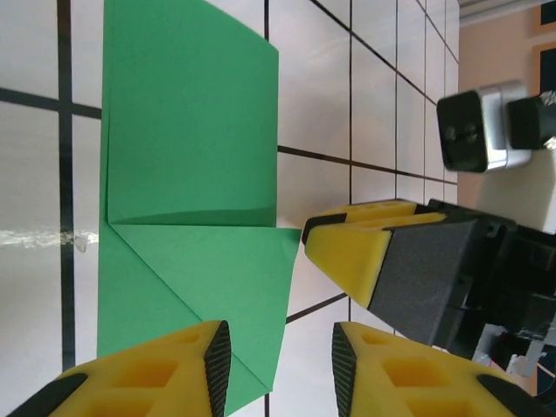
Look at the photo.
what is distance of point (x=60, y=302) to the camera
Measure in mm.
about 109 millimeters
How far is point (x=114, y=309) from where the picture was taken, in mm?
about 122 millimeters
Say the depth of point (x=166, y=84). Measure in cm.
about 13.8 centimeters
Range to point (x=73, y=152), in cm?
about 11.1 centimeters
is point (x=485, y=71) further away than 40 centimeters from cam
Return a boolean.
true
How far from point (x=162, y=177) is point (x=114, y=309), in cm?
about 5.2 centimeters
